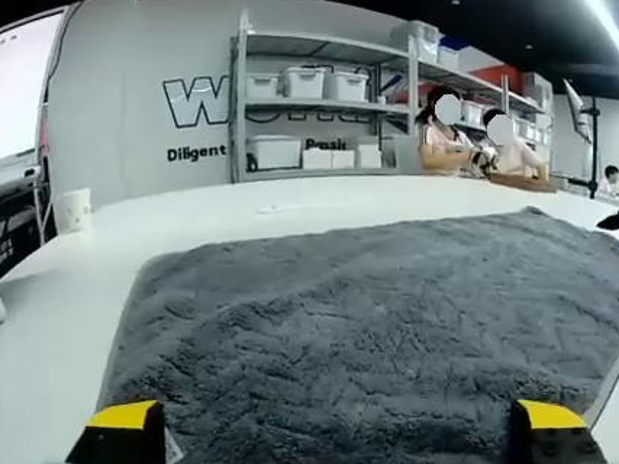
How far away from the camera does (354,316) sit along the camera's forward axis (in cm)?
18.0

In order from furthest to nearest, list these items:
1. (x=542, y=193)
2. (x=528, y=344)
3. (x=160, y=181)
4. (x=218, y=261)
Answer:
(x=160, y=181)
(x=542, y=193)
(x=218, y=261)
(x=528, y=344)

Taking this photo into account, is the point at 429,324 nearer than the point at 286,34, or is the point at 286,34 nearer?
the point at 429,324

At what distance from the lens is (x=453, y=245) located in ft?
1.03

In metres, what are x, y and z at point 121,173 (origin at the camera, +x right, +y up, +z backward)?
(-1.652, 0.562, -2.293)

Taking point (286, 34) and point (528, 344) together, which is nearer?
point (528, 344)

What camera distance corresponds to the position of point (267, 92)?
88.31 inches

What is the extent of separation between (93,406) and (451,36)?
4.77 m

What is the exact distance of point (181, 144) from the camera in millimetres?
2507

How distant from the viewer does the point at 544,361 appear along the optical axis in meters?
0.12

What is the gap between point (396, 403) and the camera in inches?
4.28

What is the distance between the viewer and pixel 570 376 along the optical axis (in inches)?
3.98

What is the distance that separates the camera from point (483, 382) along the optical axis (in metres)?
0.11

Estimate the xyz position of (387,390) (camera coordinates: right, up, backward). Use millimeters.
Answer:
(33, -68, -117)

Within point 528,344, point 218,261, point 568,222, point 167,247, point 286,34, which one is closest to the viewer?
point 528,344

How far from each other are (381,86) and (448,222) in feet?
10.32

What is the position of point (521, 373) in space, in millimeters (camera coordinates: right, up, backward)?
(105, -67, -113)

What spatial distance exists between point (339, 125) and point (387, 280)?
9.920ft

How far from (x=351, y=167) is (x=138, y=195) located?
1932 millimetres

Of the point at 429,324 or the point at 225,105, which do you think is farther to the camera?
the point at 225,105

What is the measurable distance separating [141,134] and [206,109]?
0.62 meters

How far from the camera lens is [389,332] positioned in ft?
0.53

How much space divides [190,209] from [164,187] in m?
2.22
